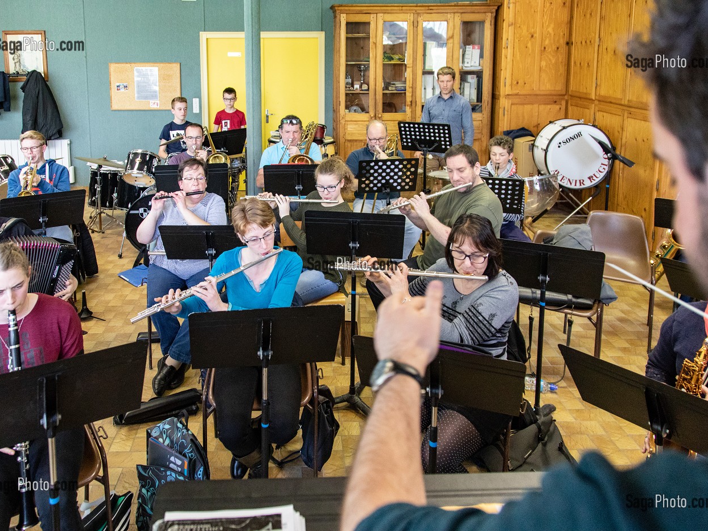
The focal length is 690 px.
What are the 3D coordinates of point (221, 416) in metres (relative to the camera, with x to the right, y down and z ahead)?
(-0.57, 0.65, 2.99)

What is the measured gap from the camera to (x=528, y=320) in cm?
493

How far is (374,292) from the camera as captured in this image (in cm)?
435

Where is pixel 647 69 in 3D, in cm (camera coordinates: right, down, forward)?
(29, -19, 69)

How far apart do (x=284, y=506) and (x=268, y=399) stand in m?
1.48

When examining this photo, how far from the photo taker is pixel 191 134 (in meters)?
6.52

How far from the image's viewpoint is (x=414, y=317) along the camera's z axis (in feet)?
3.01

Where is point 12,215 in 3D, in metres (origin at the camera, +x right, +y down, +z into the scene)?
(-2.19, -0.32, 4.45)

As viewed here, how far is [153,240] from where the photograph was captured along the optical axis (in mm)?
4625

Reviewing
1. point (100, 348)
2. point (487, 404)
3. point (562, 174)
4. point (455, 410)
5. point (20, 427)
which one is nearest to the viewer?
point (20, 427)

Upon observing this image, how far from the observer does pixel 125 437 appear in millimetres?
3486

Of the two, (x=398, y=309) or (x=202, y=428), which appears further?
(x=202, y=428)

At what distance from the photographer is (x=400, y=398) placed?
0.87 m

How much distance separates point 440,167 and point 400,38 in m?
2.56

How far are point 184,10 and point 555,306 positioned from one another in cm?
764

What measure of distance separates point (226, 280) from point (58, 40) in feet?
25.6

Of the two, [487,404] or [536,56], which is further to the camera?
[536,56]

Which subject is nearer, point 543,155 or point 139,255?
point 139,255

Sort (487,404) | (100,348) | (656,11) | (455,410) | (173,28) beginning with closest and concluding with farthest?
(656,11), (487,404), (455,410), (100,348), (173,28)

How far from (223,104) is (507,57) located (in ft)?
13.2

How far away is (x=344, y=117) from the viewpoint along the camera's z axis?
9.61 meters

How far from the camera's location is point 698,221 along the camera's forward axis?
64 centimetres

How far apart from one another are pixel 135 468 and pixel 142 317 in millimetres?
749
